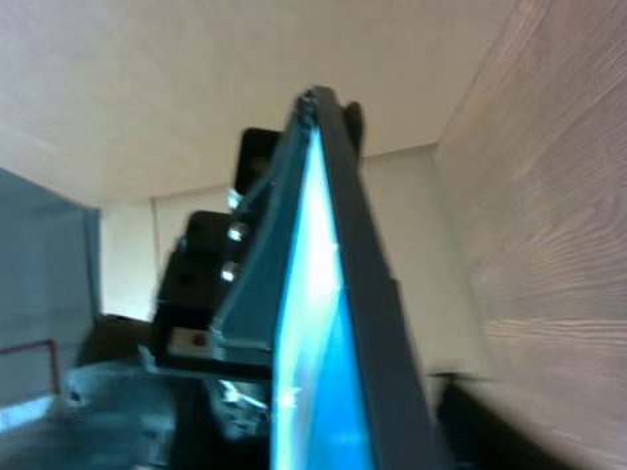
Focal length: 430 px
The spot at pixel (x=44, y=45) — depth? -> 42.3 centimeters
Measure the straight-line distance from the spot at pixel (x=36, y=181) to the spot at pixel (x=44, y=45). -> 35.6 centimeters
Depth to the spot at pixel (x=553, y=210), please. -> 53.5 centimeters
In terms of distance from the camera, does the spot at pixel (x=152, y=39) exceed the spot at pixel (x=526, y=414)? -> no
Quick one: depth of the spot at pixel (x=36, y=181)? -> 70.3 centimeters
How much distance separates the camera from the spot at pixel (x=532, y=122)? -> 53.9 centimeters
